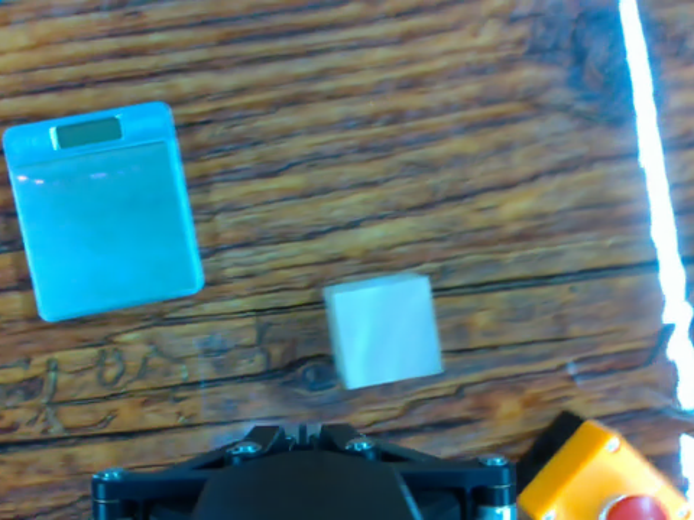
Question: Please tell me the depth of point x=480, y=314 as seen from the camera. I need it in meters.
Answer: 0.461 meters

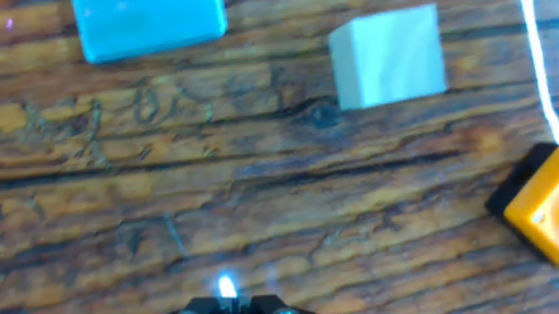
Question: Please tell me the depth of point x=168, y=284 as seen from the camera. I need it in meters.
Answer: 0.438 meters

